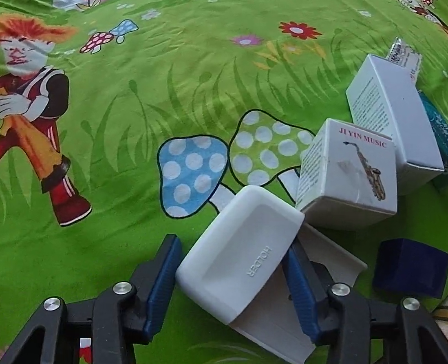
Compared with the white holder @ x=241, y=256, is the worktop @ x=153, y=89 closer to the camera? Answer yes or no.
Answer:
no
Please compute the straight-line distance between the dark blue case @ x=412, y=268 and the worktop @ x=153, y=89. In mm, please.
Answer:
~202 mm
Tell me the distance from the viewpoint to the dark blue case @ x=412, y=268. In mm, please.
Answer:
~99 mm
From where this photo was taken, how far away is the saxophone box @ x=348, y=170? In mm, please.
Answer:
~99 mm
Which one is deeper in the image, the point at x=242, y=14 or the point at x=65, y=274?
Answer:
the point at x=242, y=14
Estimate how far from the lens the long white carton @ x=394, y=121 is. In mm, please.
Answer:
~111 mm
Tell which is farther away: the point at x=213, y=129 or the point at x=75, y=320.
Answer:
the point at x=213, y=129
